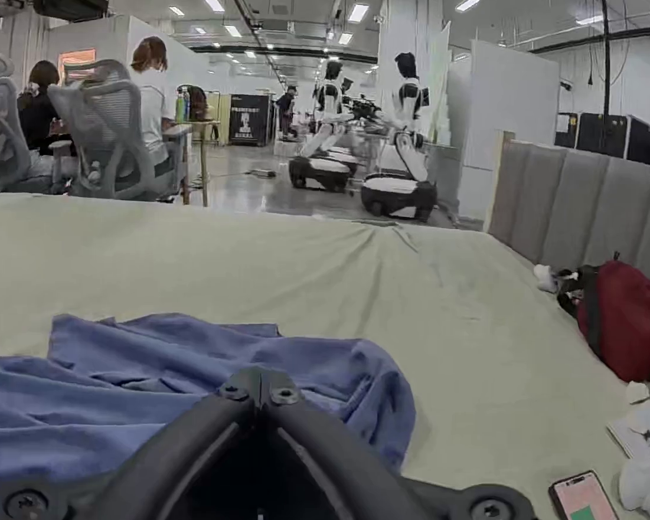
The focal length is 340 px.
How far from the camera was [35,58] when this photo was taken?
4.381 meters

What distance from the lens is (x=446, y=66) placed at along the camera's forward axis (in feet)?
10.464

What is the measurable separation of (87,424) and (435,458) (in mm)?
372

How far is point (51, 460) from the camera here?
210 mm

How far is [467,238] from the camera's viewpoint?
3.584 feet

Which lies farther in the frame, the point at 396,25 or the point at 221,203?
the point at 396,25

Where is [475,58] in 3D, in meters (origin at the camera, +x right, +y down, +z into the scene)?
(1.477, -1.783, 2.570)

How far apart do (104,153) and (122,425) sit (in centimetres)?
138.8

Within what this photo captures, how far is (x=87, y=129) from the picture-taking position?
1.128 metres

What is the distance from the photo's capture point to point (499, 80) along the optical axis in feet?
8.574

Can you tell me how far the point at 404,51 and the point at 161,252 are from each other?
19.637 feet

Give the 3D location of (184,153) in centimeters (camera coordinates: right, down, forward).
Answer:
(-76.9, -58.8, 167.5)

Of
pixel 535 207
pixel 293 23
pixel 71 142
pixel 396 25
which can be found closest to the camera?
pixel 535 207

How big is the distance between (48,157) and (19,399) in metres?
1.823

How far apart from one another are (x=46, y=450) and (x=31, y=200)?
3.754 feet

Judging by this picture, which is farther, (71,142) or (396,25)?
(396,25)

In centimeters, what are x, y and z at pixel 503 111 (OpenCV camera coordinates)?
(174.6, -131.9, 271.9)

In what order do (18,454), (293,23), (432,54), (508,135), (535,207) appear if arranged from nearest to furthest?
(18,454)
(535,207)
(508,135)
(432,54)
(293,23)

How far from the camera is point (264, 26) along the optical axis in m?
6.598

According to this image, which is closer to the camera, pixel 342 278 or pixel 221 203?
pixel 342 278

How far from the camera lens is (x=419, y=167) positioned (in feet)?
9.991

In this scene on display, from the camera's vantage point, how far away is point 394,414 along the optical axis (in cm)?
35.6

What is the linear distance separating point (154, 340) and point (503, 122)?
334.5 centimetres
